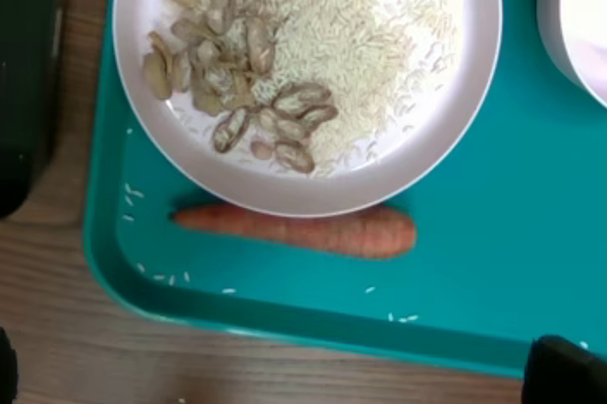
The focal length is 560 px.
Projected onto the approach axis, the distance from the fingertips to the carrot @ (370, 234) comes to 16.9 centimetres.
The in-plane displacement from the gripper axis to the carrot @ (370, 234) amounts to 5.1 centimetres to the right and 8.8 centimetres down.
